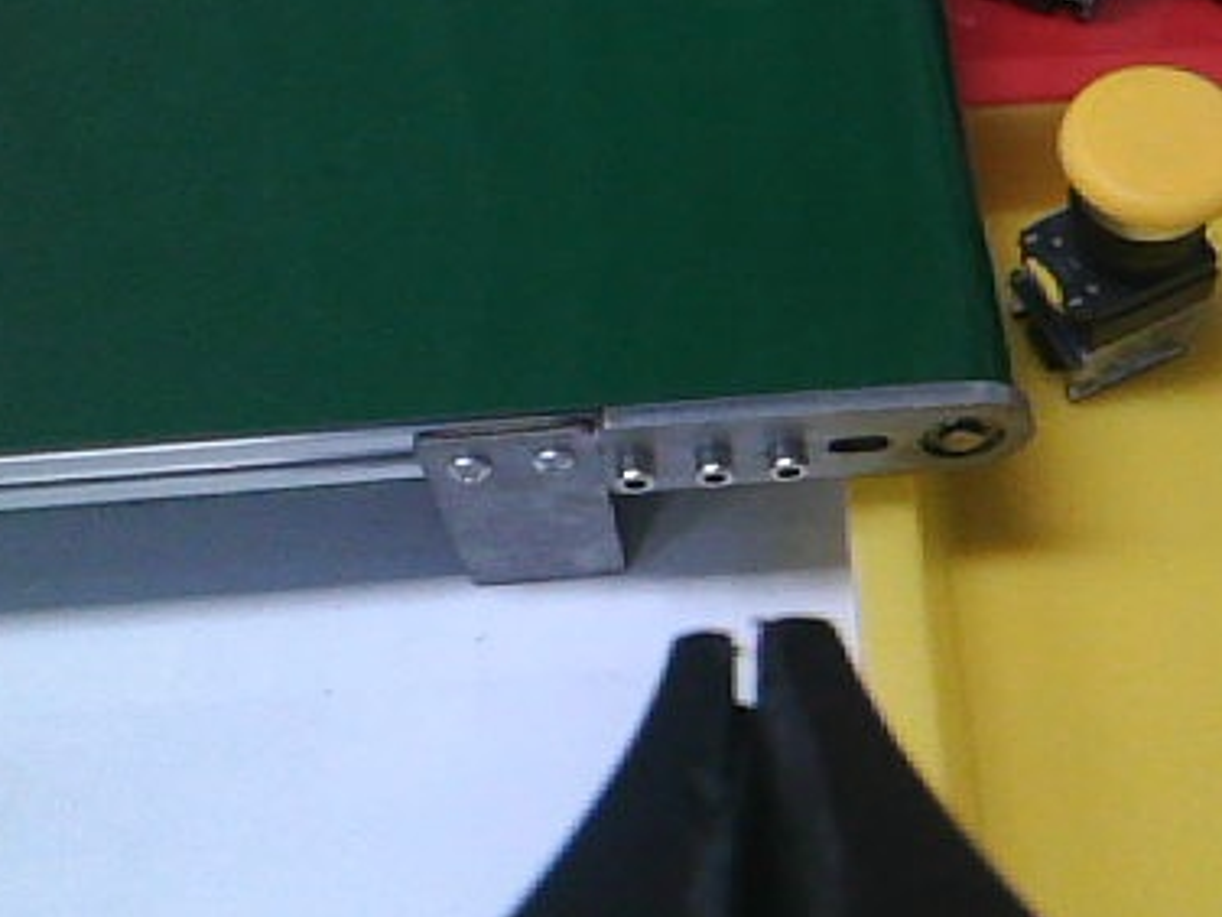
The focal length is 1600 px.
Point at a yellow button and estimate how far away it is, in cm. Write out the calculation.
Pixel: (1158, 147)
Opposite edges: (1092, 84), (1220, 213)
Span in pixels = √((1220 - 1092)² + (213 - 84)²) = 182 px
Actual span ≈ 3.6 cm
Distance from the camera = focal length · actual span / span in pixels = 1600 · 3.6 / 182 = 31.6 cm
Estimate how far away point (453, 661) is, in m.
0.341
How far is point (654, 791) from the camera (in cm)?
8.8
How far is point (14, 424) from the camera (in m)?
0.290
